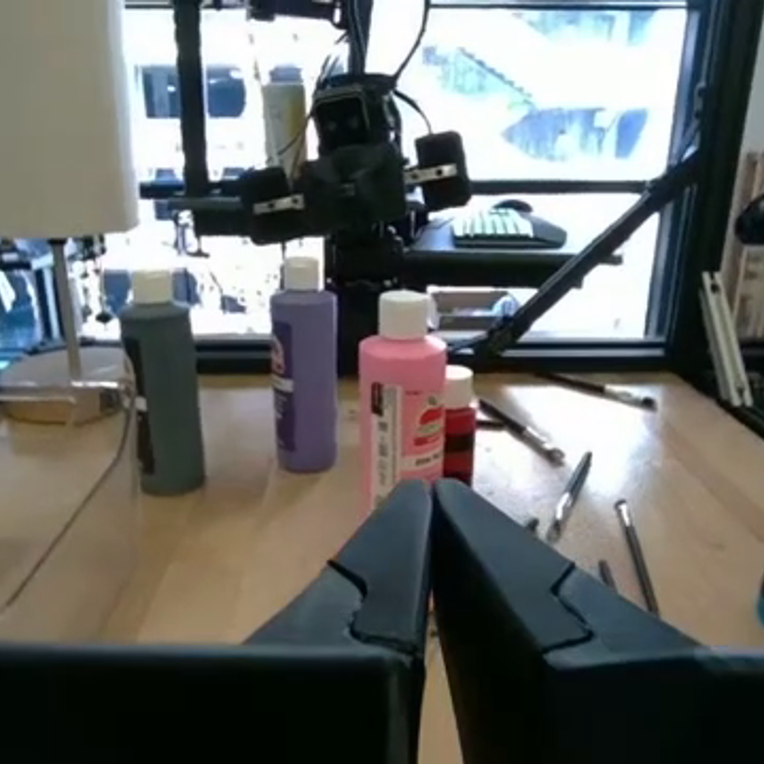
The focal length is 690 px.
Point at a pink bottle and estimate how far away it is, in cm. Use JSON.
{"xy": [404, 357], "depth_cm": 37.2}
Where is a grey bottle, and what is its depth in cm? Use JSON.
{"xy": [153, 319], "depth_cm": 46.1}
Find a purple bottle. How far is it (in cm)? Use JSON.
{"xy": [304, 304], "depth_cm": 48.7}
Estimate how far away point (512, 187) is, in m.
3.495
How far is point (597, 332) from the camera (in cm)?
83.5
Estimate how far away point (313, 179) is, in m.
0.546
